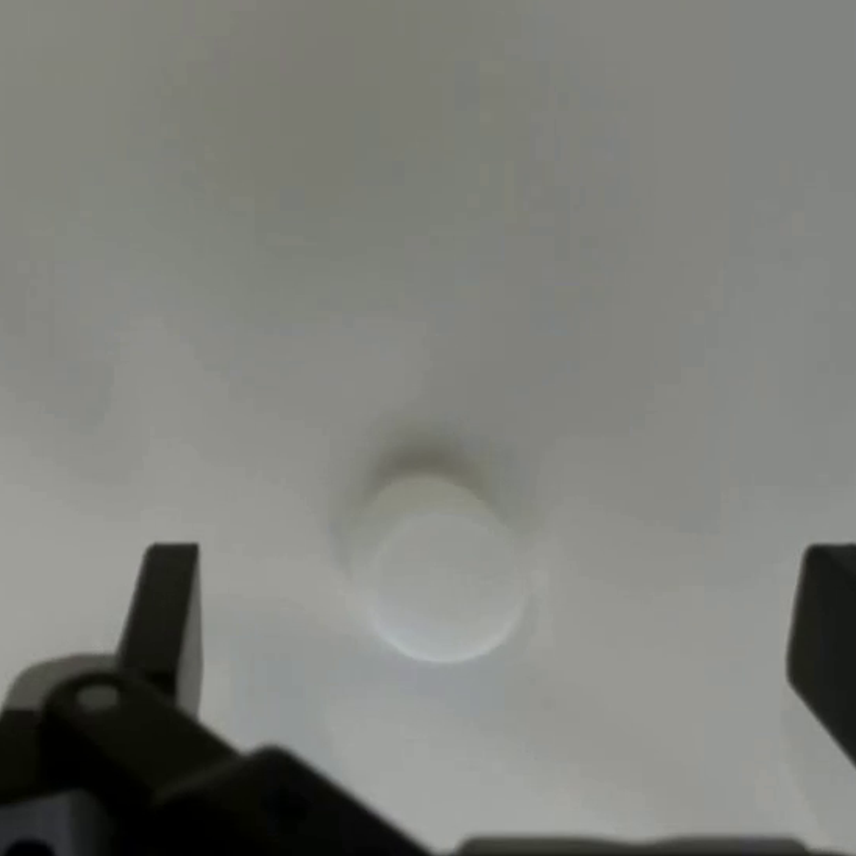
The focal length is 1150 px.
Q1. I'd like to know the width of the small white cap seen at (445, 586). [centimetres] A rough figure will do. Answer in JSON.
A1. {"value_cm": 3}

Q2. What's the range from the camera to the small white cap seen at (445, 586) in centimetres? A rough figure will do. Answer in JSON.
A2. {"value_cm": 18}

